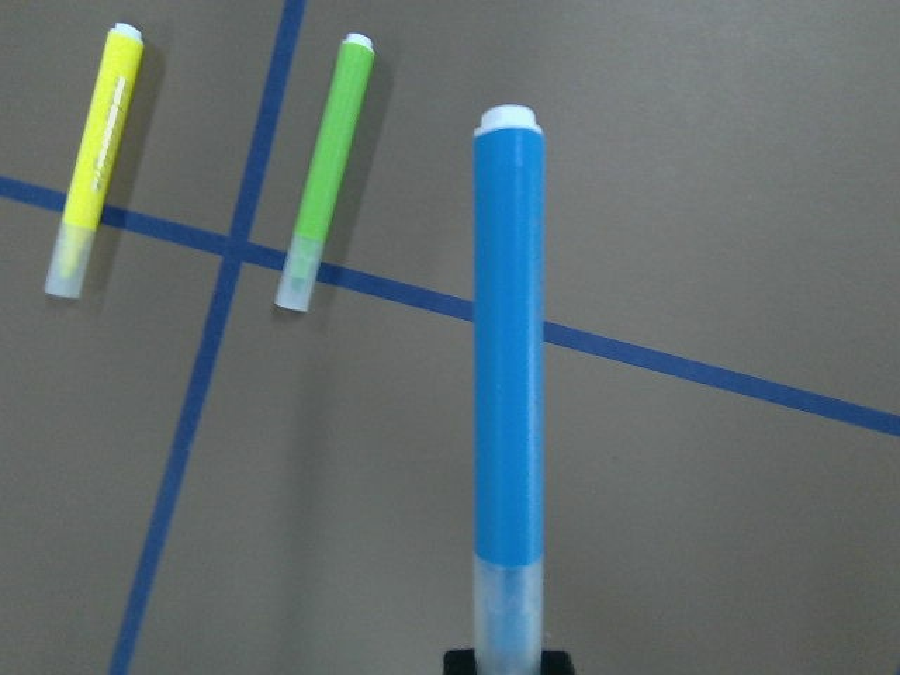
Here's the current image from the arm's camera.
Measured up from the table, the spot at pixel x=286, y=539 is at zero millimetres.
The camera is three hundred twenty millimetres above the table.
